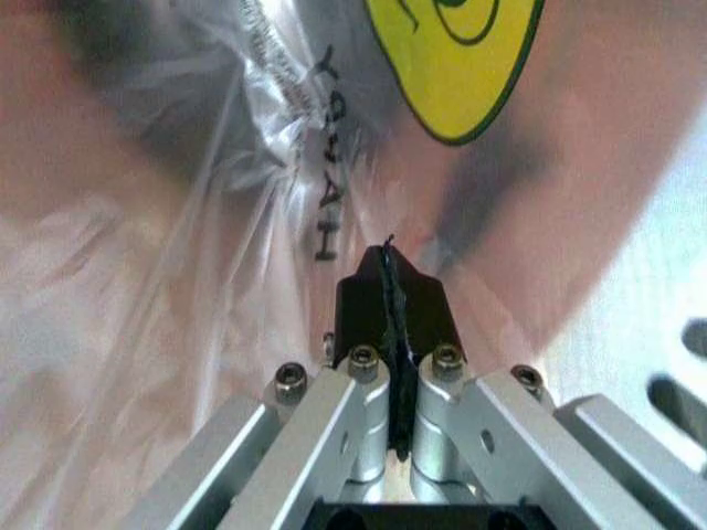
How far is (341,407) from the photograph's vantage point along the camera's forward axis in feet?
0.239

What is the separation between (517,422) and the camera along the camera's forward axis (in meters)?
0.066

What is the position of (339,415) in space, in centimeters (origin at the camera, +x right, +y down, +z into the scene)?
(-0.3, 2.2, 7.2)

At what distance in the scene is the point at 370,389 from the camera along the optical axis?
0.088m

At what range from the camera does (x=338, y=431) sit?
0.072 meters

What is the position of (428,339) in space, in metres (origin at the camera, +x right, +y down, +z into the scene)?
(0.022, 0.015, 0.102)

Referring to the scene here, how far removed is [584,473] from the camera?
5.9 cm

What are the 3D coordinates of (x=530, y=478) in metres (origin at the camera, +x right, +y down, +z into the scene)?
(0.032, 0.028, 0.064)

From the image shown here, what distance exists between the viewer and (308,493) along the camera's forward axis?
62 millimetres

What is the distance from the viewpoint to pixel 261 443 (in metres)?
0.077

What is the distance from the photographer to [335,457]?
72 mm

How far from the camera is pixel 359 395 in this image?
81 millimetres
